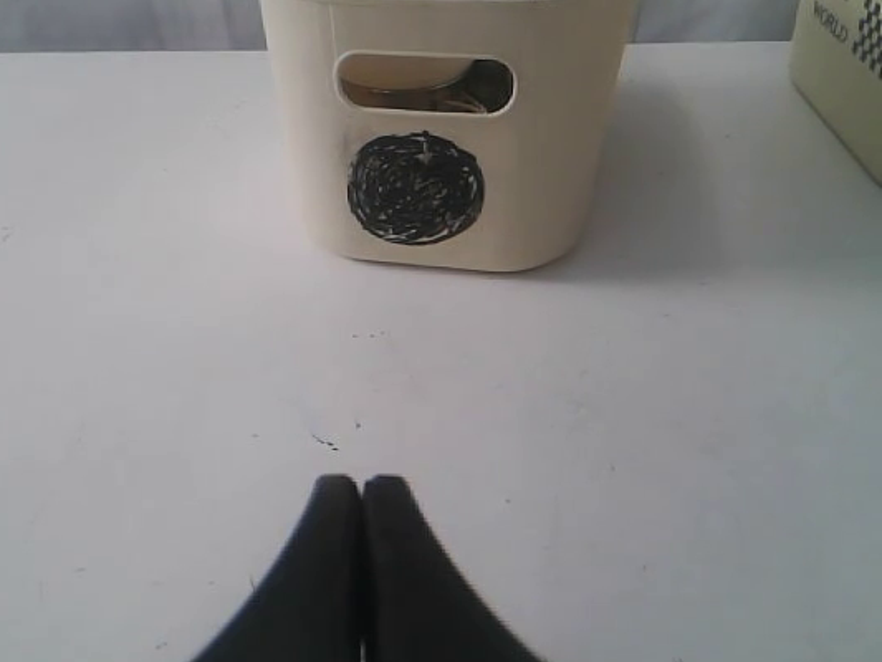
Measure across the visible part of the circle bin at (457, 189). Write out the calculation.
Real span ~ 15.1 cm
Edge pixels: (282, 114), (608, 114)
Apparent span = 608 - 282 = 326 px
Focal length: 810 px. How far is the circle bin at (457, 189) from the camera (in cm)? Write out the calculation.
Depth = focal length * real span / apparent span = 810 * 15.1 / 326 = 37.5 cm
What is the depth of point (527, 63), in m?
0.34
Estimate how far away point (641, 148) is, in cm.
52.4
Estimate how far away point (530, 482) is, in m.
0.31
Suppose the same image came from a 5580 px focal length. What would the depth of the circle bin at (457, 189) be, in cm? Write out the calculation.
Depth = focal length * real span / apparent span = 5580 * 15.1 / 326 = 258.5 cm
